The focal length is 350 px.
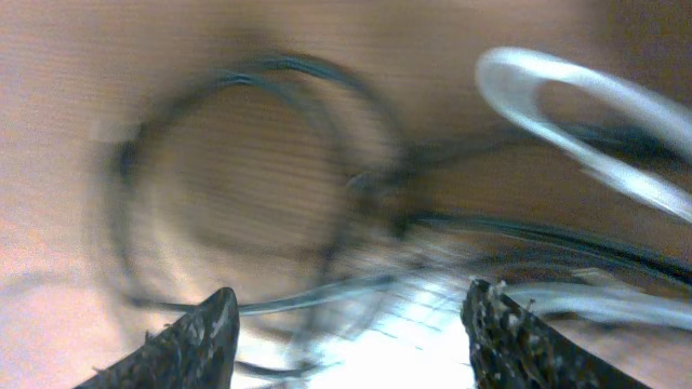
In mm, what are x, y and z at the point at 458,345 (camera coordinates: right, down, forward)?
(45, 59, 136)

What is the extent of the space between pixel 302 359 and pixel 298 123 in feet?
0.354

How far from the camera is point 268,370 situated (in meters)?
0.166

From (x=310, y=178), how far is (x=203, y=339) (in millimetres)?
94

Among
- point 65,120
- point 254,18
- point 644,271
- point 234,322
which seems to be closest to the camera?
point 234,322

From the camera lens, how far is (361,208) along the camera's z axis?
15.1 centimetres

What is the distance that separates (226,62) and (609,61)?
0.162 m

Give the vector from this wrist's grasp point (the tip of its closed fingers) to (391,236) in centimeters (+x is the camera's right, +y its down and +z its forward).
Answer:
(2.1, -1.7, 5.1)

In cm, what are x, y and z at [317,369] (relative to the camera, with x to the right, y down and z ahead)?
(-1.1, 7.9, 15.7)

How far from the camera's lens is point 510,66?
0.131 m

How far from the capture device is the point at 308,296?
0.522 ft

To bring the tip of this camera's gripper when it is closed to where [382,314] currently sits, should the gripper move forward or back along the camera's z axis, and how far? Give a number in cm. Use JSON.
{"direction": "forward", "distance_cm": 5.2}

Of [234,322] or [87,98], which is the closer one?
[234,322]

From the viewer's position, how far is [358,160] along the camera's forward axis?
0.151m

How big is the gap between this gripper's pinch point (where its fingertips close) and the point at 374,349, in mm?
63

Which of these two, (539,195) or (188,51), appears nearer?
(539,195)

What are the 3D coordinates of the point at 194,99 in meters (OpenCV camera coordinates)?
(-0.078, -0.049, 0.183)

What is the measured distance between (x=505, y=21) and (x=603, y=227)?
83 millimetres

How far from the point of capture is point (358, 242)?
0.151 meters

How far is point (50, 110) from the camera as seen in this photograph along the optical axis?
0.223 m

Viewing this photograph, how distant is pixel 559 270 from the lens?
125mm

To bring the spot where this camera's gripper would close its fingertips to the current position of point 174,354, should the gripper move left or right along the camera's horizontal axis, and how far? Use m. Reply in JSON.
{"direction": "left", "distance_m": 0.030}

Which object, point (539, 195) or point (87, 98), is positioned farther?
point (87, 98)

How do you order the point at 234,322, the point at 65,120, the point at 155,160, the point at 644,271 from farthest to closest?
the point at 65,120, the point at 155,160, the point at 644,271, the point at 234,322

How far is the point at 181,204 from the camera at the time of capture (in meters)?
0.185

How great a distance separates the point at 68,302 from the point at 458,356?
9.05 inches

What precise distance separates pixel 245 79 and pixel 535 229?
0.143 m
